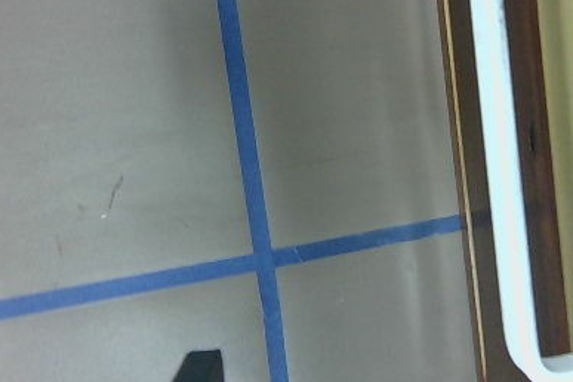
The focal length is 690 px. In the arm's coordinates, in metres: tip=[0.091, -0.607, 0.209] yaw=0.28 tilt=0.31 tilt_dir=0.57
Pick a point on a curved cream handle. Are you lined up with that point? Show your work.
Curved cream handle: pixel (564, 372)
Going straight down, the gripper lands at: (280, 211)
Error right in the picture ≈ 0.076 m
Error up in the picture ≈ -0.039 m
Picture right, in the arm's axes = (cos(yaw), sin(yaw)) = (cos(0.28), sin(0.28)) = (0.961, 0.276)
Picture up, in the arm's axes = (-sin(yaw), cos(yaw)) = (-0.276, 0.961)
Move = error right · picture right + error up · picture up = 0.076 · (0.961, 0.276) + (-0.039) · (-0.276, 0.961) = (0.084, -0.017) m
New position = tip + move = (0.091, -0.607) + (0.084, -0.017) = (0.175, -0.624) m
Length of the move = √(0.084² + (-0.017)²) = 0.086 m
Lined up (within 0.02 m)? 0.086 ≥ 0.02, so no
